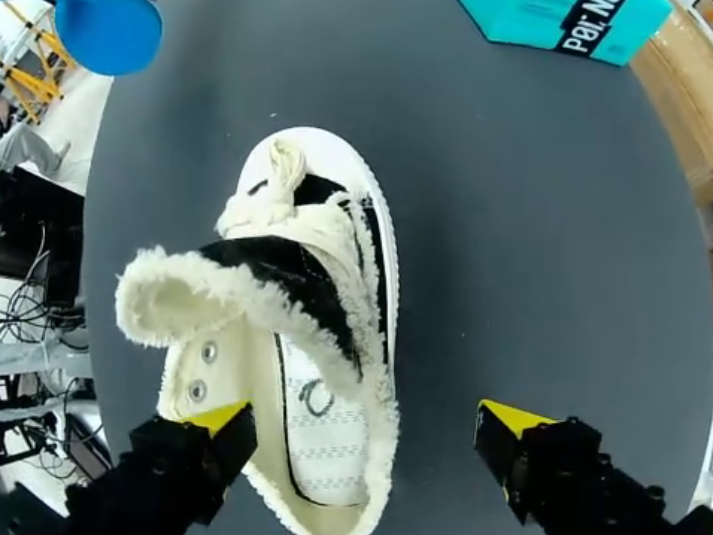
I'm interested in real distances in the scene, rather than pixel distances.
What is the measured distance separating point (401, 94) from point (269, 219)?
17.3cm

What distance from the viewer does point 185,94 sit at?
249 mm

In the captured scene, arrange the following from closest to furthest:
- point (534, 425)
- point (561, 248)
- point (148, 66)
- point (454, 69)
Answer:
point (534, 425), point (561, 248), point (454, 69), point (148, 66)

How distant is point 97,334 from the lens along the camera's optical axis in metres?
0.21

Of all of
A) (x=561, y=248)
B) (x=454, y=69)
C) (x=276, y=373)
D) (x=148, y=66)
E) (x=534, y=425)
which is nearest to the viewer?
(x=534, y=425)

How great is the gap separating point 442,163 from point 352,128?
7.4 cm

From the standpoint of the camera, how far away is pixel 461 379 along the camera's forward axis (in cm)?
19.5

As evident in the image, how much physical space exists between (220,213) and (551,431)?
240mm

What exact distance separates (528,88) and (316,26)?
222mm

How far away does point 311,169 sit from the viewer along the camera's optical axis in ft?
0.56

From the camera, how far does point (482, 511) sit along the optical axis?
17.4 cm

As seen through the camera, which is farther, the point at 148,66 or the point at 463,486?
the point at 148,66

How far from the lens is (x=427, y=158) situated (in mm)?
222

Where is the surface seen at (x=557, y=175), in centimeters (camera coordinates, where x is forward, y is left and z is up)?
(21.6, -16.7, 8.0)

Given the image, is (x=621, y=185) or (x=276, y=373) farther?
(x=621, y=185)

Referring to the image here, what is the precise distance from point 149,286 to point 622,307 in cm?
31.0

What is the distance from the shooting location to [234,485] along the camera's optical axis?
0.19 metres

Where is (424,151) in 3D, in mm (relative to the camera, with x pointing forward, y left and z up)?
(223, -51, 89)

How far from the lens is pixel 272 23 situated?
26.1 cm

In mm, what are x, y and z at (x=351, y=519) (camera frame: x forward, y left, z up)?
(150, 4, -157)

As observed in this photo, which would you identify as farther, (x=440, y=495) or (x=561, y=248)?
(x=561, y=248)

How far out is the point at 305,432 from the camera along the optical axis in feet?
0.58

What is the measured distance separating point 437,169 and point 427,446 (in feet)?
0.66
